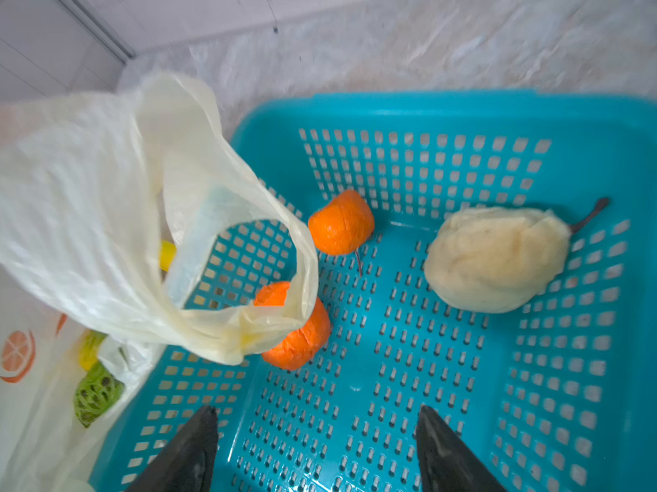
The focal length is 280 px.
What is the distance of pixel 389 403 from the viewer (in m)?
0.218

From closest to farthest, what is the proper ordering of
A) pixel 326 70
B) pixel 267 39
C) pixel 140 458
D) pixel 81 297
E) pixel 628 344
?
pixel 81 297 → pixel 628 344 → pixel 140 458 → pixel 326 70 → pixel 267 39

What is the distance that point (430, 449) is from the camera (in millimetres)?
78

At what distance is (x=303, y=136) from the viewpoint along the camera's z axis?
0.227 metres

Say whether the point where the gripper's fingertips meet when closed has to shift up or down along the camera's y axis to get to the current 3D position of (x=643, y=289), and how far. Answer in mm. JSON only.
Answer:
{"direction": "up", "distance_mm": 39}

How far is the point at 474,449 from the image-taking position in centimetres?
18.8

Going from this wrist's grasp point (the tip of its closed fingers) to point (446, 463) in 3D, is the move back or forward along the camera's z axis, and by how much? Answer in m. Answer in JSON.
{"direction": "back", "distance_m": 0.023}

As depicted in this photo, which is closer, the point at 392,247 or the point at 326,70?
the point at 392,247

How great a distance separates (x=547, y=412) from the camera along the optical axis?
144 millimetres

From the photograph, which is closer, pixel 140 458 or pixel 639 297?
pixel 639 297

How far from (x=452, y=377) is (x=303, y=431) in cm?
13.2

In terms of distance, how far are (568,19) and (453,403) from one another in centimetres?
34.2

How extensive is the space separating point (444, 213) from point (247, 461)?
27.0 cm

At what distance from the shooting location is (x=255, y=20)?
0.467 m

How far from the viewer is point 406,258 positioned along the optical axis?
9.89 inches

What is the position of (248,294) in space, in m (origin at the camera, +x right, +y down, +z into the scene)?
(-0.075, 0.043, 0.251)

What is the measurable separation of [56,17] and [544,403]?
2.912 ft

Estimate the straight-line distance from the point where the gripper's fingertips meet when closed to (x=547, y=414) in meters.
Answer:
0.132

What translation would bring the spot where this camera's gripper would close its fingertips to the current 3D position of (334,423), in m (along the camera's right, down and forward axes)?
(0.009, 0.085, 0.135)

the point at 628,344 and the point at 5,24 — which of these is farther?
the point at 5,24

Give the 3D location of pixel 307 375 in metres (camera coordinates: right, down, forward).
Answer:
(-0.020, 0.113, 0.250)

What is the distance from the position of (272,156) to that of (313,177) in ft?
0.139

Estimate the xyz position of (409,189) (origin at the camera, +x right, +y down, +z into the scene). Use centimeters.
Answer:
(6.4, -4.2, 22.8)

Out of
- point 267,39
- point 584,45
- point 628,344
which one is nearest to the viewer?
point 628,344

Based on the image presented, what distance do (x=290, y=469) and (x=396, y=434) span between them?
0.097 m

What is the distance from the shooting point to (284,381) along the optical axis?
255 mm

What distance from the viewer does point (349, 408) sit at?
226 millimetres
